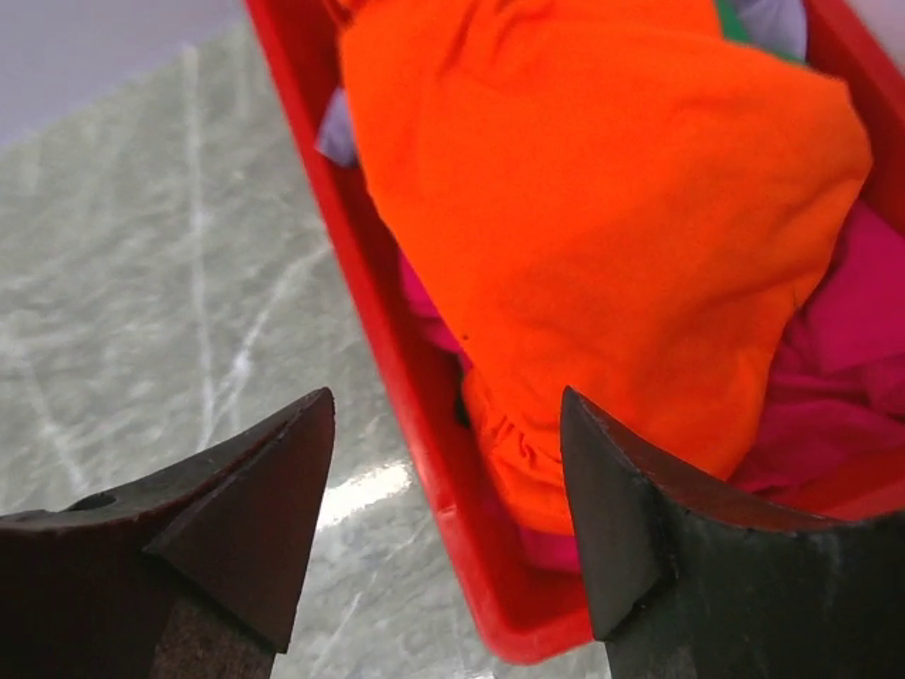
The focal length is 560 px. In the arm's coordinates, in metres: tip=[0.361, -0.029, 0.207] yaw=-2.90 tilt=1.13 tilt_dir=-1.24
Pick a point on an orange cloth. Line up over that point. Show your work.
Orange cloth: at (614, 190)
Where the gripper would land: (505, 437)
Gap right in the image ≈ 0.057 m
Gap up in the image ≈ 0.109 m
Image right, in the arm's axes = (cos(yaw), sin(yaw)) = (cos(-2.90), sin(-2.90)) = (-0.971, -0.239)
Image up, in the arm's axes = (-sin(yaw), cos(yaw)) = (0.239, -0.971)
Move = gap right × image right + gap up × image up = 0.057 × (-0.971, -0.239) + 0.109 × (0.239, -0.971) = (-0.029, -0.119) m
New position = tip + move = (0.361, -0.029) + (-0.029, -0.119) = (0.332, -0.148) m
Distance to move = √((-0.029)² + (-0.119)²) = 0.122 m
Lined up before moving (within 0.02 m)? 0.122 ≥ 0.02, so no
